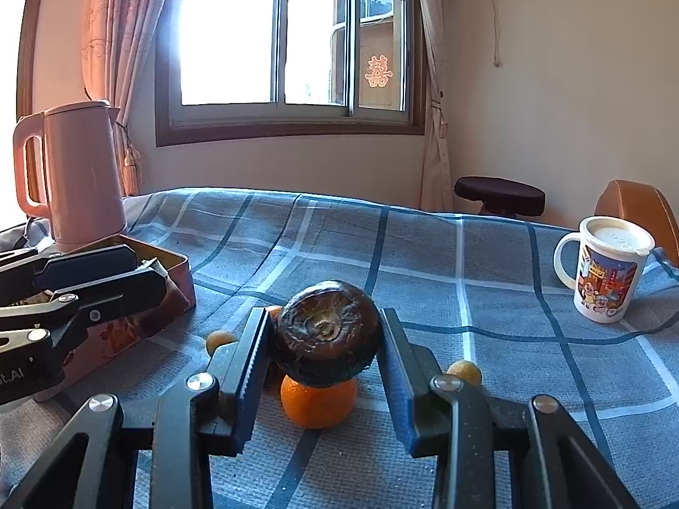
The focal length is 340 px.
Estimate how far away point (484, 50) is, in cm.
204.7
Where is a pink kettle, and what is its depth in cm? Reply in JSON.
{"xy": [79, 159], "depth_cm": 40.6}
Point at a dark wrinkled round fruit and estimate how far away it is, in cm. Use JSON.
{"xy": [327, 333], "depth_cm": 10.4}
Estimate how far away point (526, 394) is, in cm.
19.8
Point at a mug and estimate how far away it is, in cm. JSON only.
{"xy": [608, 261], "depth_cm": 24.7}
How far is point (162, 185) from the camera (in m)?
1.20
